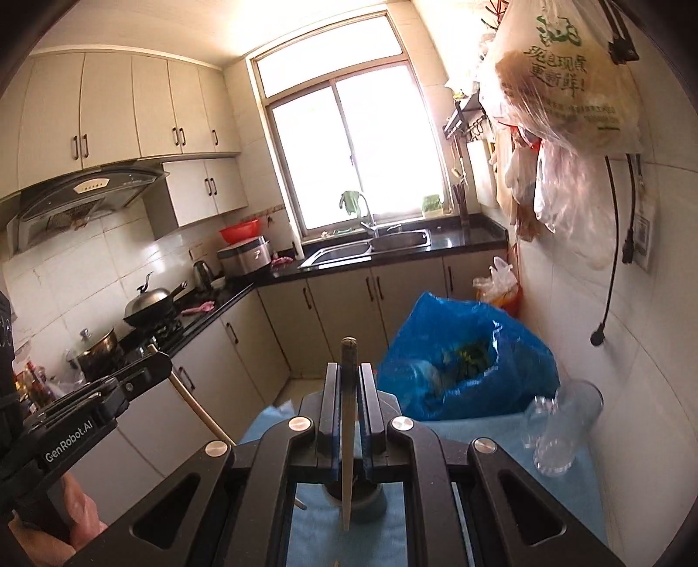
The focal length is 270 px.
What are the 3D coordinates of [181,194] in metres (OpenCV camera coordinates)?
(-0.977, -0.647, 1.293)

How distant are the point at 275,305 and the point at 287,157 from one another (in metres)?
1.138

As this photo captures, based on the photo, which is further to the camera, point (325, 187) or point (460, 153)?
point (325, 187)

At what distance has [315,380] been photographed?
1.783 metres

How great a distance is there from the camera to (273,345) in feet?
5.531

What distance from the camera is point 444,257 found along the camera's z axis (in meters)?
1.205

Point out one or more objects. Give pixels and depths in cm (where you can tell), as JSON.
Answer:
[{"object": "blue plastic bag", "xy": [458, 362], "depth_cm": 70.6}, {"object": "clear glass mug", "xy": [563, 430]}]

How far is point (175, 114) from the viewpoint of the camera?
107.4cm

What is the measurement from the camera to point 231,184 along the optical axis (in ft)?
5.711

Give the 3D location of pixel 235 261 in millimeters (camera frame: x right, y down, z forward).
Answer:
(-645, -244, 1480)

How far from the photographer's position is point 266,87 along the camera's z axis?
5.056 feet

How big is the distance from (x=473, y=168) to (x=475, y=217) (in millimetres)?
337

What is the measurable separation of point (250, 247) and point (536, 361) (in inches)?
57.92

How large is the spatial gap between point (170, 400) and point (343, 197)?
56.22 inches

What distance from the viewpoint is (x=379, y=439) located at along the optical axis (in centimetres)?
7.5

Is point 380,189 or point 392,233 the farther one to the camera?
point 380,189

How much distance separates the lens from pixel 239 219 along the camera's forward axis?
6.561 feet

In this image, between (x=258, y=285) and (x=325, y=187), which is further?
(x=325, y=187)
